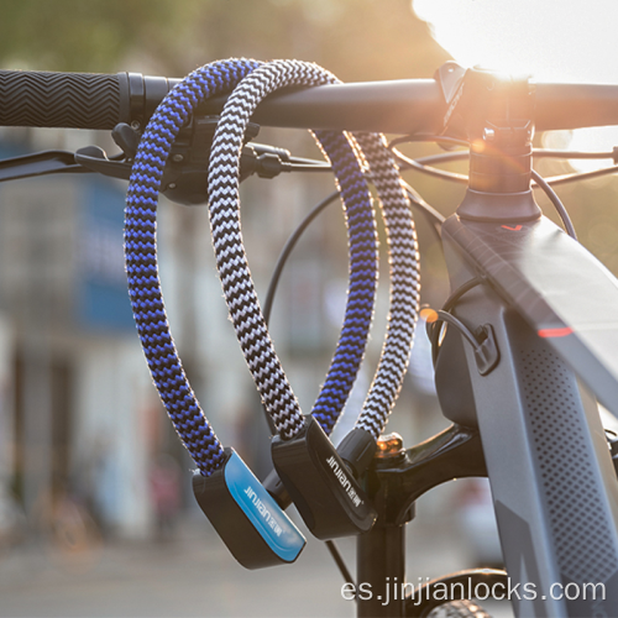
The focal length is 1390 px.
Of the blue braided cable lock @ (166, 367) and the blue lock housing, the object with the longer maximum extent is the blue braided cable lock.
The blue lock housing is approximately 1.5 inches in width.
